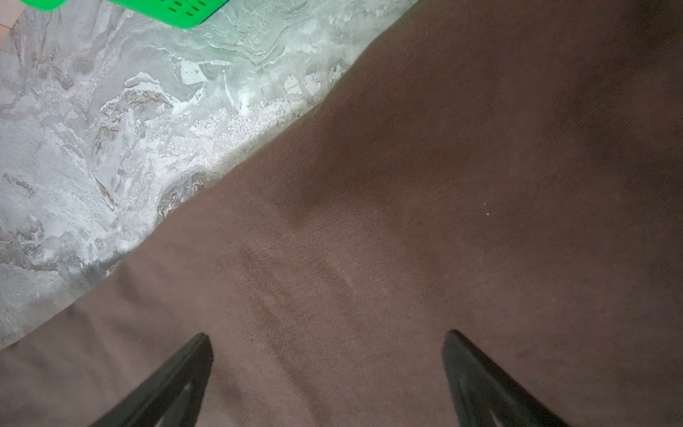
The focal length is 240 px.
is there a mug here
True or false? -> False
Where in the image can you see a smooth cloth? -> <407, 221>
